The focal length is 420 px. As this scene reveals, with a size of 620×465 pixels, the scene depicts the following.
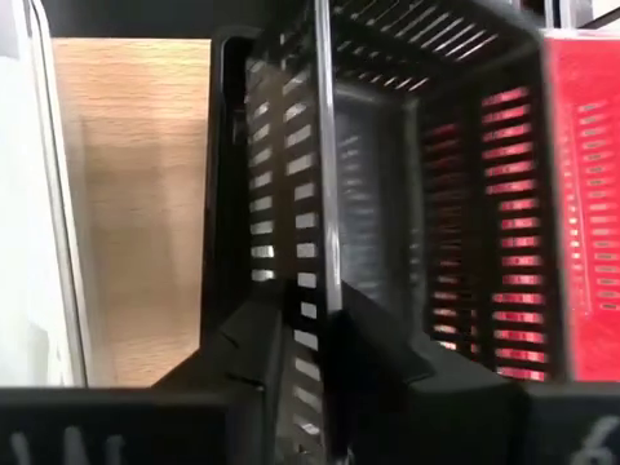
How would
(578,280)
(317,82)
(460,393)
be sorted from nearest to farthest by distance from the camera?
(460,393) → (317,82) → (578,280)

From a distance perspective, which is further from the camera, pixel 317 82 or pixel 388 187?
pixel 388 187

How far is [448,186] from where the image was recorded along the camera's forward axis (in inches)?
6.86

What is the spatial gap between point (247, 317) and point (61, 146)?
14.2cm

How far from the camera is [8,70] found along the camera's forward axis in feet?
0.48

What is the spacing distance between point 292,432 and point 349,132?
0.11 m

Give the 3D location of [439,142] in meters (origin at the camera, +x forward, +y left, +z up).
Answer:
(0.176, -0.052, 0.036)

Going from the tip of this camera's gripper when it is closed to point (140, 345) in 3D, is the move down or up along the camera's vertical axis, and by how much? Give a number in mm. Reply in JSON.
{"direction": "down", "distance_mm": 32}

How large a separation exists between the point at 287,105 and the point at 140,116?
112 mm

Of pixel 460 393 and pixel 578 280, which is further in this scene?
pixel 578 280

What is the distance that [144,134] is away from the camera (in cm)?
18.9

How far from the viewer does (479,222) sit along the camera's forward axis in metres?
0.16

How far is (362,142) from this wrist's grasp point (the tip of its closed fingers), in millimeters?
81

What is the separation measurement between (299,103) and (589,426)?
82mm

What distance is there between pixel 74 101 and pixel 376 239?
143 mm

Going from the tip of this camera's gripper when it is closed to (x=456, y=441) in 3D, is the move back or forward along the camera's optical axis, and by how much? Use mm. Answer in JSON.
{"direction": "back", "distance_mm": 59}

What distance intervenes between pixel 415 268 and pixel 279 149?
91 millimetres

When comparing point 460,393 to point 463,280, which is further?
point 463,280

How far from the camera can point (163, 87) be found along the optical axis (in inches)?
7.57

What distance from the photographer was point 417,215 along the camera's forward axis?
182 mm

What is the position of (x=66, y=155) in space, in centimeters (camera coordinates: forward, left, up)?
(17.5, 10.6, 3.3)

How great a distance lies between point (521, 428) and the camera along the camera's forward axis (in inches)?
1.58

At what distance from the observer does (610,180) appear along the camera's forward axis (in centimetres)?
24.8

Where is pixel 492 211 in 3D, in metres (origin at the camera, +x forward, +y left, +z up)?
(0.159, -0.066, 0.008)

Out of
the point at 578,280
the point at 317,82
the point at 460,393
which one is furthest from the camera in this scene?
the point at 578,280

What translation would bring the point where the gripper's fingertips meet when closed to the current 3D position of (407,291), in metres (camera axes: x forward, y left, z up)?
(0.065, -0.037, -0.005)

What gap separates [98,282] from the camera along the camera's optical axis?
18.1cm
